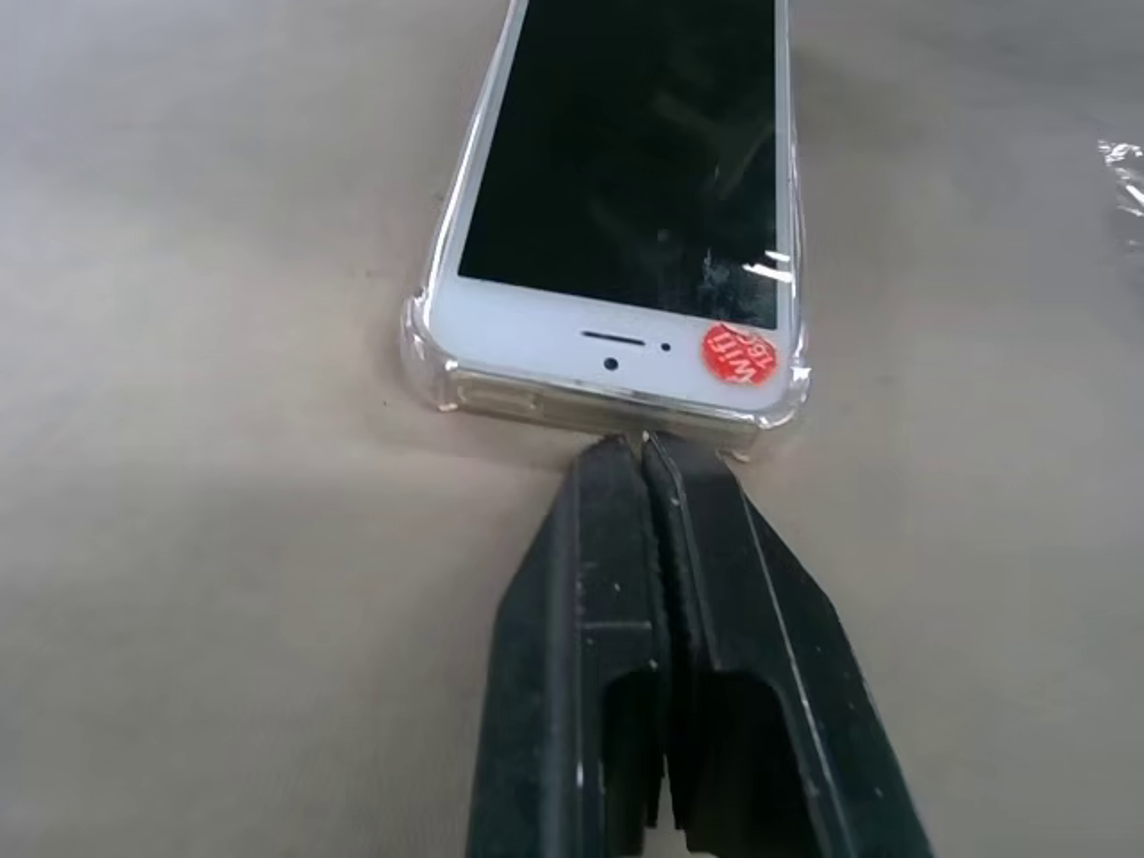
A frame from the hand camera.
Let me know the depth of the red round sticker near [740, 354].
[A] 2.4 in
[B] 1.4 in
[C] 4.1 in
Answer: [C] 4.1 in
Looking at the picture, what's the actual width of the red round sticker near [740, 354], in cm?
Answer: 1.2 cm
